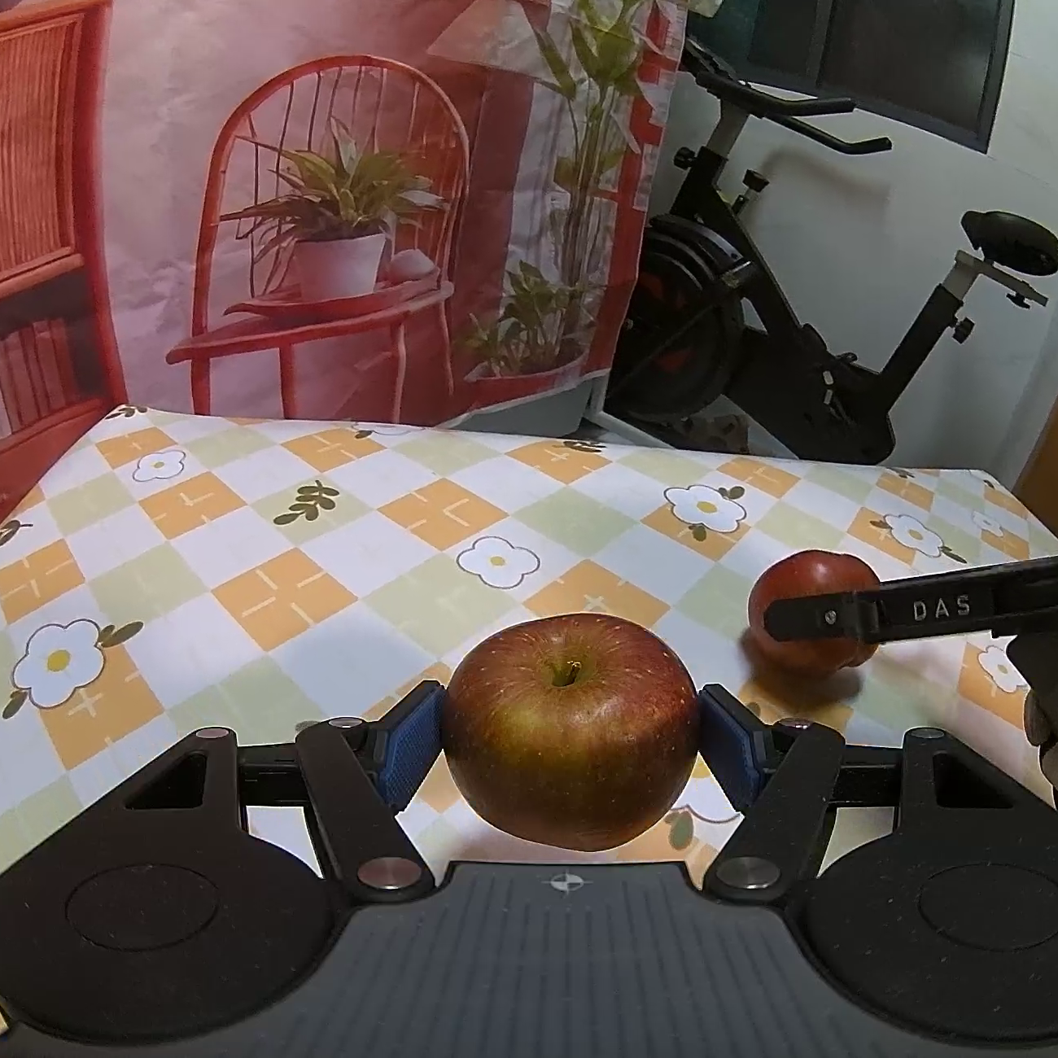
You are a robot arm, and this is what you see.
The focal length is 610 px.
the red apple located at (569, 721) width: 0.060 metres.
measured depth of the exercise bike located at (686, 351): 1.320 metres.
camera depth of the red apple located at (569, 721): 0.125 metres.
